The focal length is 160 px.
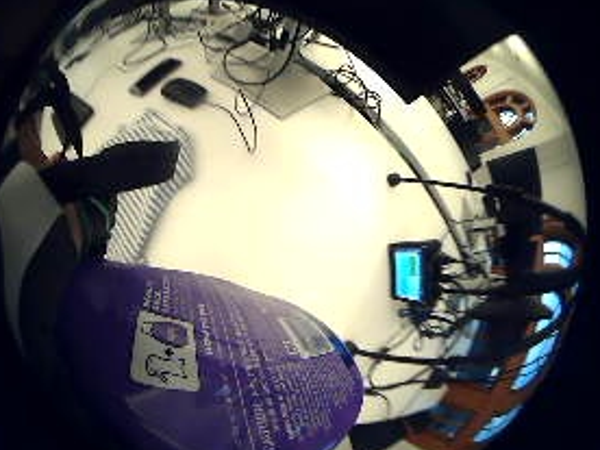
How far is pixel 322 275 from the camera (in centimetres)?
29.6

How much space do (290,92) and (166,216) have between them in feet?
1.253

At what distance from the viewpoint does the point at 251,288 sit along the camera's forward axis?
0.809 ft

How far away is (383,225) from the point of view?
1.217ft

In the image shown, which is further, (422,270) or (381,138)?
(381,138)

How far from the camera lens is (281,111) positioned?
31.1cm

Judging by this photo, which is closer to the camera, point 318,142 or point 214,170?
point 214,170

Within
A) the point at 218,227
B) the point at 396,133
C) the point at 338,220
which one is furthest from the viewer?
the point at 396,133

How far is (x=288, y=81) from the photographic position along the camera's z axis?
1.086 ft

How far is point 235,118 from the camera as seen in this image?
275 mm

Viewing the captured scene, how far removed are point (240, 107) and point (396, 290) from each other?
536mm

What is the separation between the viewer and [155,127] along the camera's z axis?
0.694 feet

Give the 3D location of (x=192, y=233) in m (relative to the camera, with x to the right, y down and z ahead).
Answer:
(-0.168, 0.014, 0.225)

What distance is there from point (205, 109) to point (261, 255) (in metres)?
0.312

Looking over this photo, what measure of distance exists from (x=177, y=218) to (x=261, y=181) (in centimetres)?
15.6

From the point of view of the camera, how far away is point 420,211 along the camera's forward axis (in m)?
0.437

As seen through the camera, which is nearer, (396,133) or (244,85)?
(244,85)

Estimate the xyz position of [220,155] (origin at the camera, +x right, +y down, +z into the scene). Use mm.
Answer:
(-139, -125, 258)

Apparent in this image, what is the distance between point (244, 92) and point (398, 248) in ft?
1.629

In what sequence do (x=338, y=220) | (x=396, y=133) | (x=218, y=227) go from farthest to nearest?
(x=396, y=133) > (x=338, y=220) > (x=218, y=227)

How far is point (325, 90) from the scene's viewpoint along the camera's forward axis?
36.6 centimetres

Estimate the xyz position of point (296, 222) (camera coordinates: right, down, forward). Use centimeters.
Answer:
(-0.6, -0.4, 29.2)

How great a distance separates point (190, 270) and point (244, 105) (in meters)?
0.338
